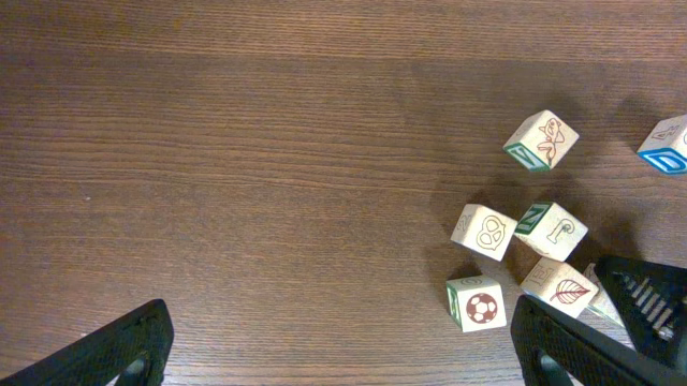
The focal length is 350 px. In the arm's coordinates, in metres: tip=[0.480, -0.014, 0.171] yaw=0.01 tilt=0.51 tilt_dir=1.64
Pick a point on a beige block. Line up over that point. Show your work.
Beige block: at (483, 232)
Spot straight below the gripper: (349, 249)
Error right in the picture ~ 0.092 m
Error up in the picture ~ 0.016 m
Picture right, in the arm's axes = (cos(yaw), sin(yaw)) = (cos(0.01), sin(0.01)) = (1.000, 0.010)
Picture up, in the arm's axes = (-sin(yaw), cos(yaw)) = (-0.010, 1.000)
Move = error right * picture right + error up * picture up = 0.092 * (1.000, 0.010) + 0.016 * (-0.010, 1.000) = (0.092, 0.017) m
New position = tip + move = (0.480, -0.014) + (0.092, 0.017) = (0.572, 0.003) m
Distance to move = sqrt(0.092**2 + 0.017**2) = 0.094 m
Lined up before the move (within 0.02 m)? 0.094 >= 0.02, so no
